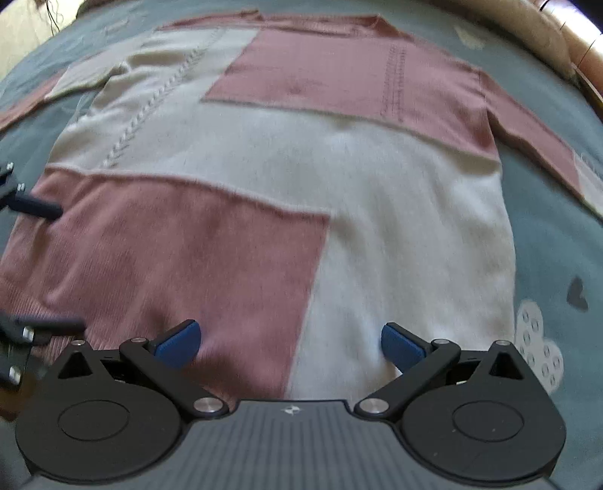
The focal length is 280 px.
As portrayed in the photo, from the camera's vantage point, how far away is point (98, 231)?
16.7 centimetres

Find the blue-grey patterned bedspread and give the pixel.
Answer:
(546, 234)

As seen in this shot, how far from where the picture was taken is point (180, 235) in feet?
0.541

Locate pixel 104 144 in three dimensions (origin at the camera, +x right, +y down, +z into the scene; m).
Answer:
(-0.174, -0.104, 0.203)

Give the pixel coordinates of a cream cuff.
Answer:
(590,186)

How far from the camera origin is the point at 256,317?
5.80 inches

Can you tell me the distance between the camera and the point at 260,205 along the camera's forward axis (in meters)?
0.174

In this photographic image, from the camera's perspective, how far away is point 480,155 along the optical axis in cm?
19.2

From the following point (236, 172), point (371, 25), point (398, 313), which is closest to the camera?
point (398, 313)

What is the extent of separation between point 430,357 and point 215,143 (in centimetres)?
19.7

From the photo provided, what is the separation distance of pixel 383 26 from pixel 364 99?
0.709 ft

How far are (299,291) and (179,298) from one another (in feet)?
0.226

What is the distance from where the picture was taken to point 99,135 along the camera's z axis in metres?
0.208

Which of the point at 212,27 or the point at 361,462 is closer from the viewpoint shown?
the point at 361,462

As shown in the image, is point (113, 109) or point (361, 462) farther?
point (113, 109)

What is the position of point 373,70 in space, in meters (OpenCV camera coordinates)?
(0.088, -0.202, 0.245)

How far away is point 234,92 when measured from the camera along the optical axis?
0.225 metres

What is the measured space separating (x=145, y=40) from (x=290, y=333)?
1.477 ft

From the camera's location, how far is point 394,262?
0.161 meters
